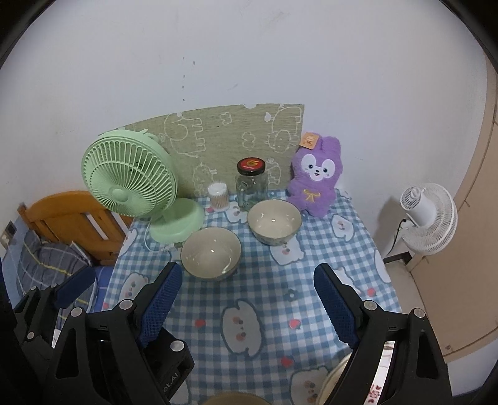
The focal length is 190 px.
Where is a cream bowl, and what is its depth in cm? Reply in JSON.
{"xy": [211, 252], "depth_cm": 41.4}
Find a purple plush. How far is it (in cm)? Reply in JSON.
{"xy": [317, 168], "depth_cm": 45.4}
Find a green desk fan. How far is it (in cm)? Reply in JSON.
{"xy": [127, 170], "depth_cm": 26.8}
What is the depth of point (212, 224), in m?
0.516
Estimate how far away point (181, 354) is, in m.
0.063
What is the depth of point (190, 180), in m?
0.561
